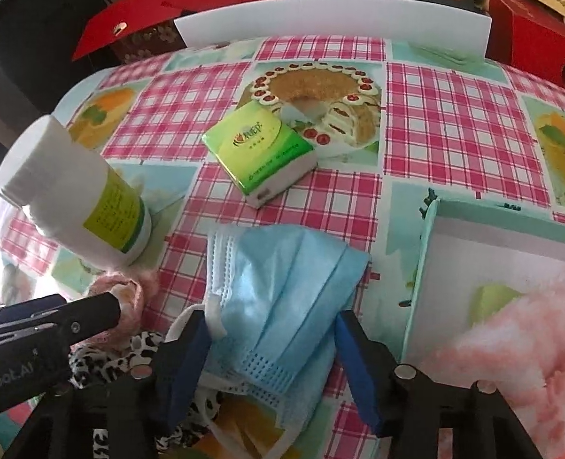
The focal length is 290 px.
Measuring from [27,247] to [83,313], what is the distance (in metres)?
0.190

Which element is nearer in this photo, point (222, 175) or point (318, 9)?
point (222, 175)

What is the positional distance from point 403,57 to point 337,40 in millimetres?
65

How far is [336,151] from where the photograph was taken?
17.3 centimetres

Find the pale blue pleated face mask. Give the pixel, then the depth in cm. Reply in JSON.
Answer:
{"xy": [284, 295], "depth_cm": 11.8}

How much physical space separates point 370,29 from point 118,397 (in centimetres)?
36.0

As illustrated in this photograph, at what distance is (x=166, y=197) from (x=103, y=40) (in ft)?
1.450

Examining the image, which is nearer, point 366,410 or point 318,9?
point 366,410

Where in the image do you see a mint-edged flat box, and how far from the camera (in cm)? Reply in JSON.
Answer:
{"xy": [468, 254], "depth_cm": 12.3}

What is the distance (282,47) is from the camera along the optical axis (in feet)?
0.783

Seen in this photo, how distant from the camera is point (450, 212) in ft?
0.382

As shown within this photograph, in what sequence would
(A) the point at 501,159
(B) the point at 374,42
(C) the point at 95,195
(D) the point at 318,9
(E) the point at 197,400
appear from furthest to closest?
(D) the point at 318,9 > (B) the point at 374,42 > (A) the point at 501,159 > (C) the point at 95,195 > (E) the point at 197,400

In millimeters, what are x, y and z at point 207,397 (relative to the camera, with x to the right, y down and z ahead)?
(-31, 70, 103)

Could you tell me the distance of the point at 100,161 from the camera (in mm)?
131

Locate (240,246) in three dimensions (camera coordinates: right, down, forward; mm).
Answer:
(-19, 8, 130)

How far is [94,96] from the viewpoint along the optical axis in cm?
29.9

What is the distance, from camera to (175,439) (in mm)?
97

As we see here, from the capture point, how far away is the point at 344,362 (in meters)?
0.100

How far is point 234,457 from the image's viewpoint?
0.343ft
